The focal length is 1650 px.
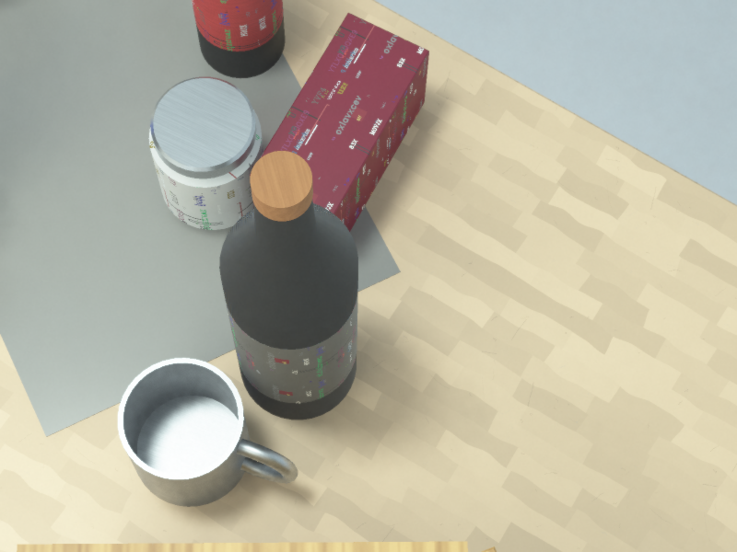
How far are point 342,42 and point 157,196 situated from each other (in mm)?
165

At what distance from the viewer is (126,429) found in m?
1.00

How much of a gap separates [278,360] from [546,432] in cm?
21.2

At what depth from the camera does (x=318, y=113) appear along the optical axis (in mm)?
1052

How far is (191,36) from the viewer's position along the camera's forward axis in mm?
1157

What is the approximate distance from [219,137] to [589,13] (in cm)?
96.7

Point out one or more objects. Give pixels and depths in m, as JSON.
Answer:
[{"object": "bottle", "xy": [291, 293], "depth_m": 0.868}, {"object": "mug", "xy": [192, 434], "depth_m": 1.055}]

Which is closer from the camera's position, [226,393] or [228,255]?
[228,255]

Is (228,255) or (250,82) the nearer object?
(228,255)

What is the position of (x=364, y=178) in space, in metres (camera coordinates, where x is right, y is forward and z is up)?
(-0.003, 1.065, 0.063)

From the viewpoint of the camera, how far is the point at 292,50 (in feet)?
3.79

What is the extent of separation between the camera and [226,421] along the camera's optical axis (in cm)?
105.8

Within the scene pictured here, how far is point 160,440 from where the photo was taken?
105.3 centimetres

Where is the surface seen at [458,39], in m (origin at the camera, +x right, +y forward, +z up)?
(0.103, 1.886, 0.271)

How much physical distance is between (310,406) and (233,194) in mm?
144

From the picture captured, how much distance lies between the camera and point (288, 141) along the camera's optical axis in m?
1.04

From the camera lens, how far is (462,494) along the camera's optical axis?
3.438 ft

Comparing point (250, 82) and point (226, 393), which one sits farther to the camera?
point (250, 82)
